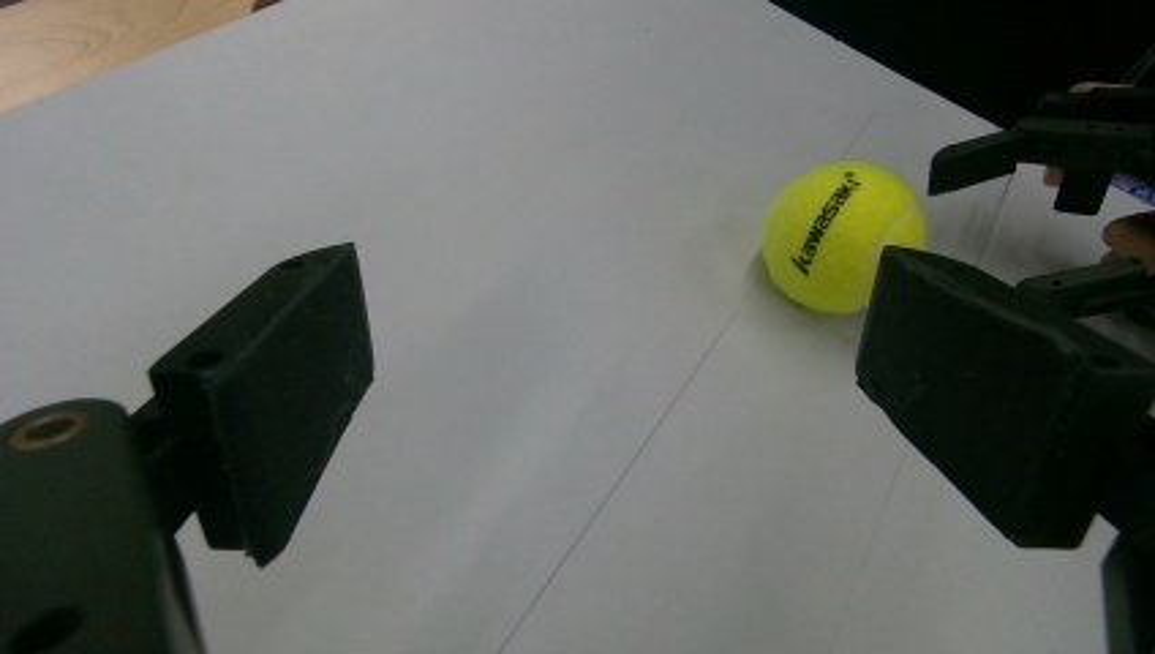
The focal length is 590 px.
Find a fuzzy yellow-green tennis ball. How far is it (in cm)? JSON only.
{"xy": [843, 211], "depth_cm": 23.7}
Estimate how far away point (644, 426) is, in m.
0.235
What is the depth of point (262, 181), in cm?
26.1
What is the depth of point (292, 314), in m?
0.077
